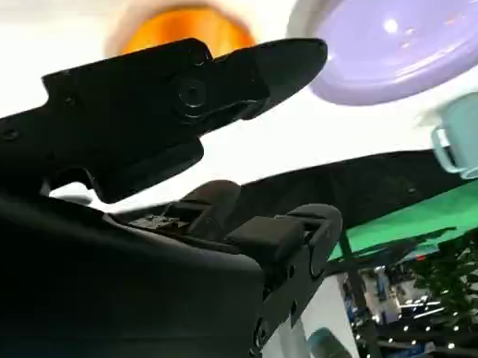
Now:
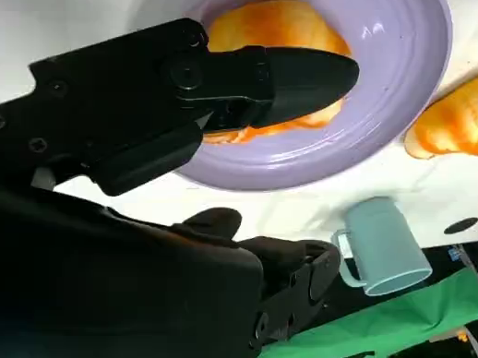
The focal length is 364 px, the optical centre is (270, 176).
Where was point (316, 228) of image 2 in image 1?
[415, 125]
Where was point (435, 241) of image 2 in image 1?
out of view
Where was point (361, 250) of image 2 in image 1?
[458, 141]
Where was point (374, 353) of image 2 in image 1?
[455, 228]
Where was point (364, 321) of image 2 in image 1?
[447, 201]
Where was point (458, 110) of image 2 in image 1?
out of view
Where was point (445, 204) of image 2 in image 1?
out of view
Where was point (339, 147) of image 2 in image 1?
[449, 58]
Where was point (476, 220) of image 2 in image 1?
out of view
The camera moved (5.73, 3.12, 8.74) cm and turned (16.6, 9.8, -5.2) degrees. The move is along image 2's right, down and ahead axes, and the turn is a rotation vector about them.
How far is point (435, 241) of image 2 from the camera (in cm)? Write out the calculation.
Match in image 1: out of view, so can't triangulate
Depth by eye ~ 64.1 cm
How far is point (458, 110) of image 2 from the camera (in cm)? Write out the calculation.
Match in image 1: out of view, so can't triangulate
Depth by eye ~ 28.5 cm
